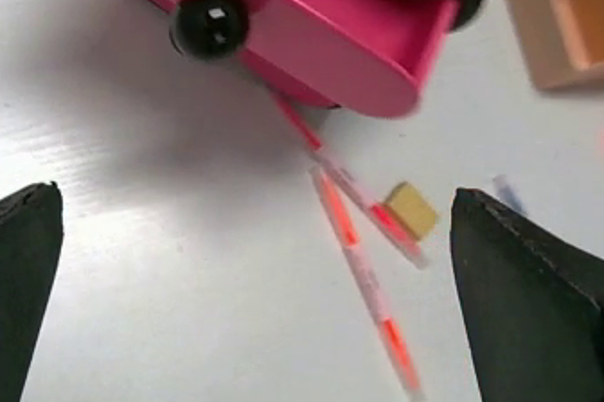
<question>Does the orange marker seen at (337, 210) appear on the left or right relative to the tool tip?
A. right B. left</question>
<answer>A. right</answer>
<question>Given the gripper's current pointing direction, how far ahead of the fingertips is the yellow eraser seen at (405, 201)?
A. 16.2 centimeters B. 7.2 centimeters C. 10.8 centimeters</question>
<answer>A. 16.2 centimeters</answer>
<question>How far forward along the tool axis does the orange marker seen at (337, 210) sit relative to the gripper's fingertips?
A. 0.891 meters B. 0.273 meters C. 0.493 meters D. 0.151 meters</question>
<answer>D. 0.151 meters</answer>
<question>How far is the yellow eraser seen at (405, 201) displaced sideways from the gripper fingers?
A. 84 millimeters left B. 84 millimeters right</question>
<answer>B. 84 millimeters right</answer>
